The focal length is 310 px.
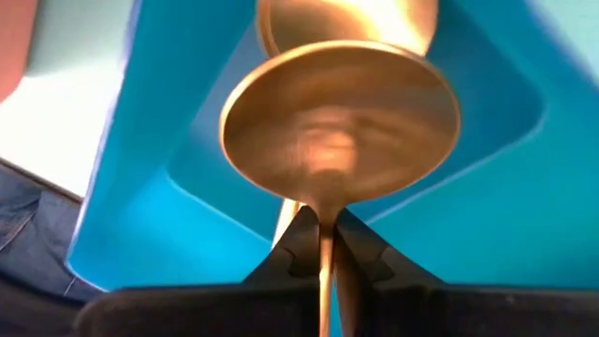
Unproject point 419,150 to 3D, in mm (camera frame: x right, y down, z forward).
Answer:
(35, -5, 90)

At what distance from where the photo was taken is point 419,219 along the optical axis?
6.15 inches

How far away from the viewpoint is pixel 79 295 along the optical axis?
1.566 feet

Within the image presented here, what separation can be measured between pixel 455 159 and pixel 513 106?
3.0 cm

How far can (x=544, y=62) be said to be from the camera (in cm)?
10.4

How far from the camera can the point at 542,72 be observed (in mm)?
106

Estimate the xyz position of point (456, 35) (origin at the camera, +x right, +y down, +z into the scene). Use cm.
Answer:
(5.2, -4.4, 10.3)

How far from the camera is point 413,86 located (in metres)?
0.079

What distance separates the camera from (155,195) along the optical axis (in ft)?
0.586

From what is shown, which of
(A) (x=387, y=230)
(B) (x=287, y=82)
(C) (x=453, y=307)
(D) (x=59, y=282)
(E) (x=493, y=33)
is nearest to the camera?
(C) (x=453, y=307)

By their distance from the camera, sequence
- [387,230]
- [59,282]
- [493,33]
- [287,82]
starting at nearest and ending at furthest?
[287,82], [493,33], [387,230], [59,282]

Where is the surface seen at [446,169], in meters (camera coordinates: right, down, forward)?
(0.066, 0.001, 0.141)

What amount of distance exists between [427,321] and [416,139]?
0.056 meters

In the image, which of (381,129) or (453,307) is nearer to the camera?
(453,307)

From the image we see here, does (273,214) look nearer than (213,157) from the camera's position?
No

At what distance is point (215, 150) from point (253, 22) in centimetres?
7.2

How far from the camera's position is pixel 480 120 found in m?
0.122

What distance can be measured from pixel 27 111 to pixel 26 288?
0.416 metres

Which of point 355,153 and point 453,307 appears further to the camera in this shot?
point 355,153

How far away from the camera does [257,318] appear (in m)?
0.036

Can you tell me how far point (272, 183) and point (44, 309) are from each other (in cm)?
56.0

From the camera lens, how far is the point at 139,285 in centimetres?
16.1
